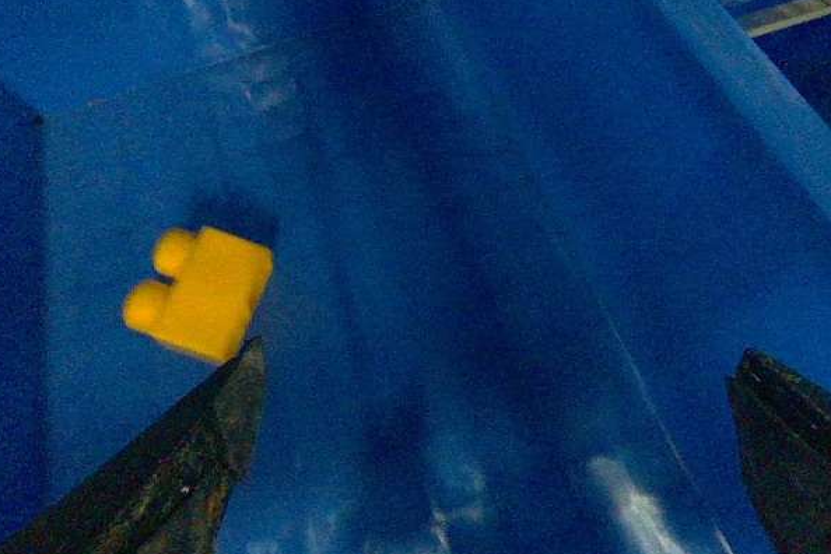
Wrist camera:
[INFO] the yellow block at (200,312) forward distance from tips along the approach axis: 0.139 m.
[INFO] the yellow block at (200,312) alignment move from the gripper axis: Left by 0.123 m; down by 0.089 m.
